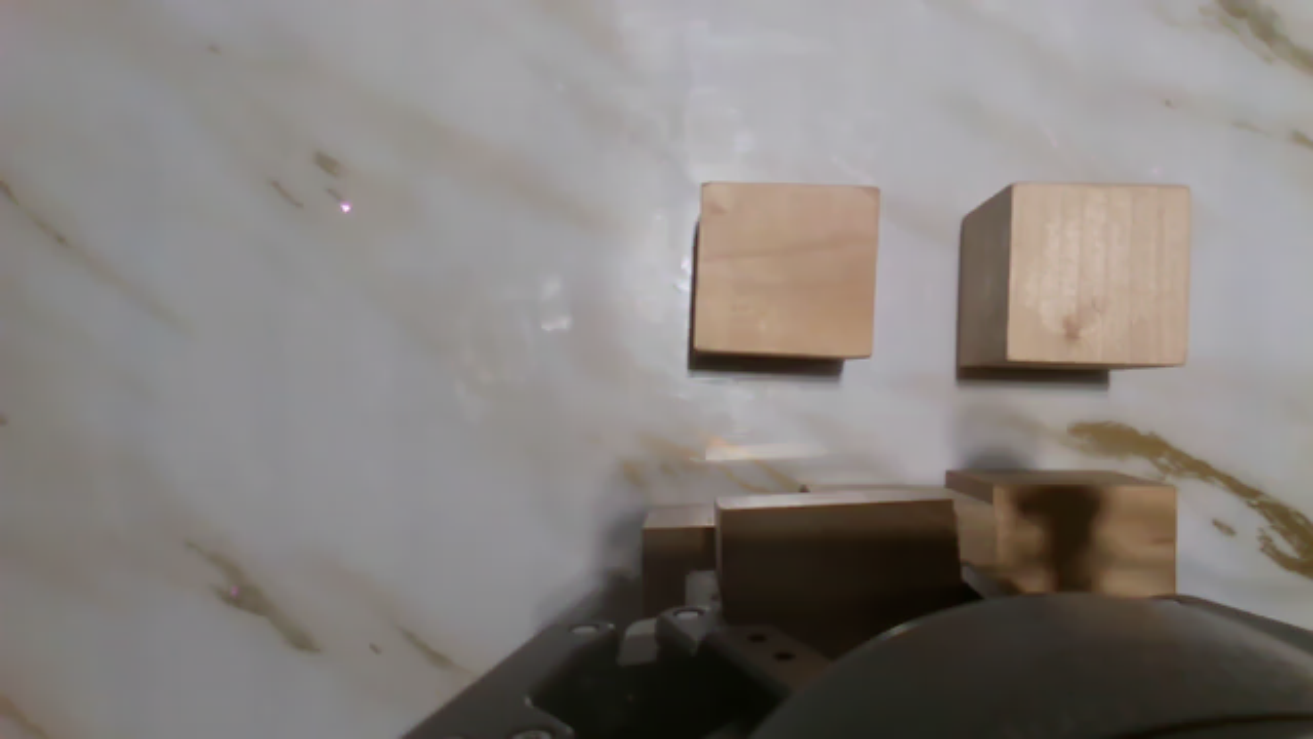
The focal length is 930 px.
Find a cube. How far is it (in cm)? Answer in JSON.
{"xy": [786, 235], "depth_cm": 25.0}
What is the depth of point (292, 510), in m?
0.30
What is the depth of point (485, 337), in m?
0.30
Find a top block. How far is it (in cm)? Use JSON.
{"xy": [1073, 288], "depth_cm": 24.7}
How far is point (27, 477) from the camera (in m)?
0.30
